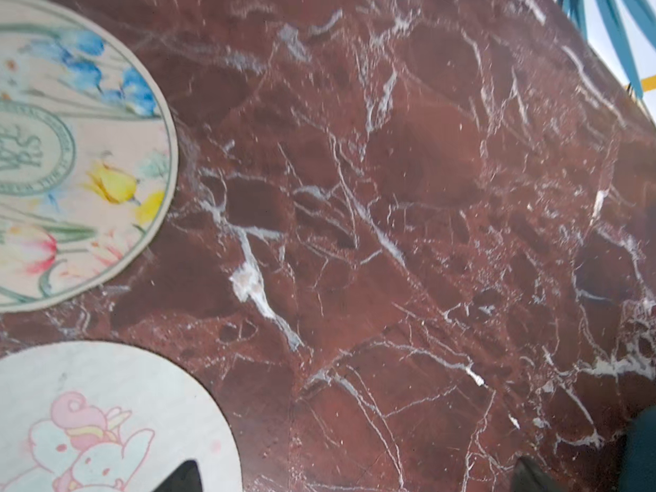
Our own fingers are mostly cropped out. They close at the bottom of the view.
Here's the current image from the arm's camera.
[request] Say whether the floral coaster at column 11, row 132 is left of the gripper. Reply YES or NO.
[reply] YES
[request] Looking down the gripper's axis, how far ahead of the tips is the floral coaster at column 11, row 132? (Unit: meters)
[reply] 0.155
